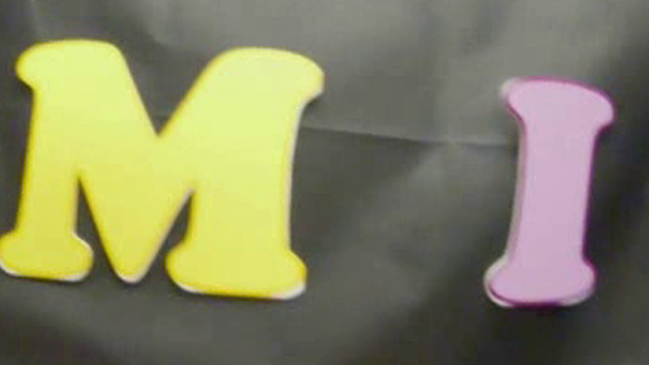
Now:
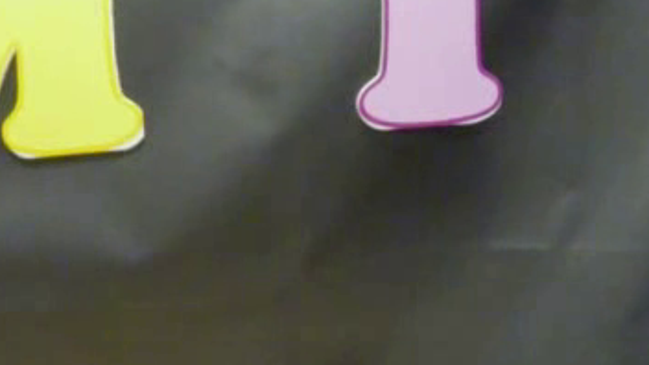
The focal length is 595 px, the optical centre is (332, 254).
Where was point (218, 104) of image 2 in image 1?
[371, 268]
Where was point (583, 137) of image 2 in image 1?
out of view
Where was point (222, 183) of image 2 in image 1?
[368, 337]
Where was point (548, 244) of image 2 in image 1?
out of view
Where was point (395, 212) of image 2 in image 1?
out of view
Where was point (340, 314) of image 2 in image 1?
out of view
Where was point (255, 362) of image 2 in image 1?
out of view
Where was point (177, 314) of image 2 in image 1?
out of view
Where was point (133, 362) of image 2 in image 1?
out of view
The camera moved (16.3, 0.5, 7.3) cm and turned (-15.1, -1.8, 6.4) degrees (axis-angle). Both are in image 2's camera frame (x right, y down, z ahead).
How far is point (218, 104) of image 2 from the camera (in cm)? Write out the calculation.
Same point in image 1: (371, 268)
Lens distortion: too large to triangulate
Depth ≈ 52.7 cm
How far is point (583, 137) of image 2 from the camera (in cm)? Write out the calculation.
Same point in image 1: out of view, so can't triangulate
Depth ≈ 61.4 cm
